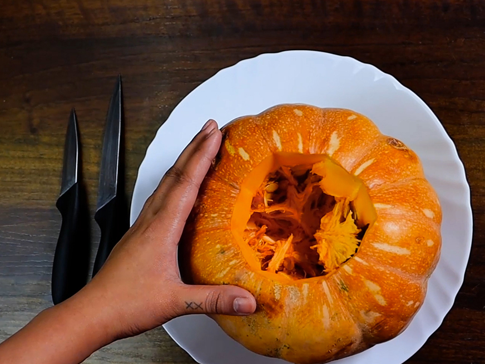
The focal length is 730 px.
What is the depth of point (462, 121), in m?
0.624
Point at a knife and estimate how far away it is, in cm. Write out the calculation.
Location: (110, 185)
Opposite edges: (93, 276), (117, 76)
Size in pixels = √((117 − 93)² + (276 − 76)²) = 201 px
Real size ≈ 17.5 cm
Depth = focal length × real size ÷ size in pixels = 730 × 17.5 ÷ 201 = 63.6 cm
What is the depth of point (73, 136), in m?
0.652
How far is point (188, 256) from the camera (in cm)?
51.5
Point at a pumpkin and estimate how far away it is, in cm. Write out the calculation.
Location: (314, 233)
Opposite edges: (254, 115), (371, 344)
Size in pixels = √((371 − 254)² + (344 − 115)²) = 257 px
Real size ≈ 18.0 cm
Depth = focal length × real size ÷ size in pixels = 730 × 18.0 ÷ 257 = 51.1 cm
